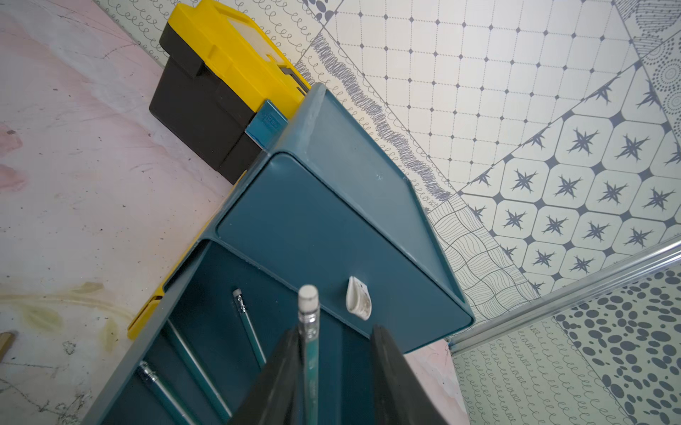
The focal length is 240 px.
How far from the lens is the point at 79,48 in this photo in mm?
344

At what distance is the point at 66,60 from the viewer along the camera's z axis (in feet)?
1.049

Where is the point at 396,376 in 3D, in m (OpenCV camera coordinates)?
(0.017, 0.045, 0.068)

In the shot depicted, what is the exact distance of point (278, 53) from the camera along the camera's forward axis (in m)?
0.419

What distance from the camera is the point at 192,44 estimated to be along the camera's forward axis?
0.304 metres

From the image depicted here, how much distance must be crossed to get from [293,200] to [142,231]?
0.239 metres

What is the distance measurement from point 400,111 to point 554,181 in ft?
1.170

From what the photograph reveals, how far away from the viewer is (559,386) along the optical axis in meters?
0.525

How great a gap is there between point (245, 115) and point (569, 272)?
0.803m

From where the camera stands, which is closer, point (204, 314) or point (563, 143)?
point (204, 314)

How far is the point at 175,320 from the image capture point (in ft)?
0.552

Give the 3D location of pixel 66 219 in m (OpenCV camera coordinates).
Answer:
(-0.253, 0.011, 0.224)

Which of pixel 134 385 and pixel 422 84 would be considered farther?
pixel 422 84

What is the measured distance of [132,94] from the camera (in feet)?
1.205

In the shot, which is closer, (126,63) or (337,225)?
(337,225)

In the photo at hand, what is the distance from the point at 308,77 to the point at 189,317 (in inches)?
17.13

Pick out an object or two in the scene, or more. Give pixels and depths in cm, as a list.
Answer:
- green pencil (309, 353): 8.2 cm

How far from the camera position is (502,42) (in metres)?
0.411
